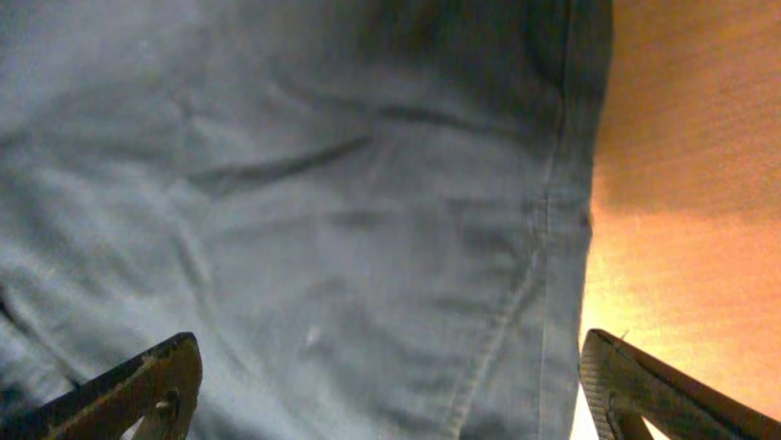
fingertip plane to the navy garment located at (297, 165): 7 cm
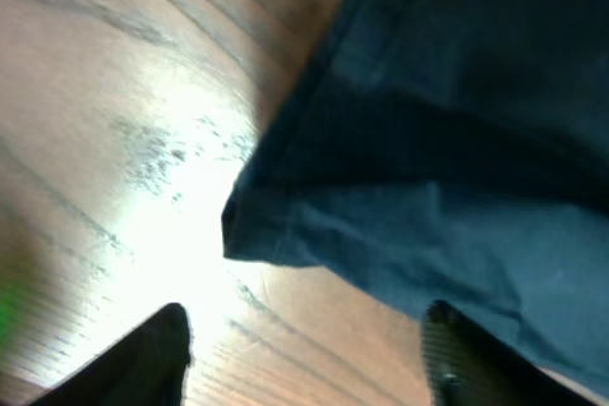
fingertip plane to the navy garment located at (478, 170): 5 cm
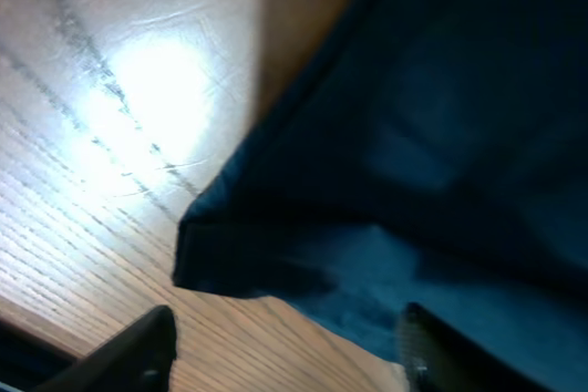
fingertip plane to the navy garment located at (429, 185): 3 cm
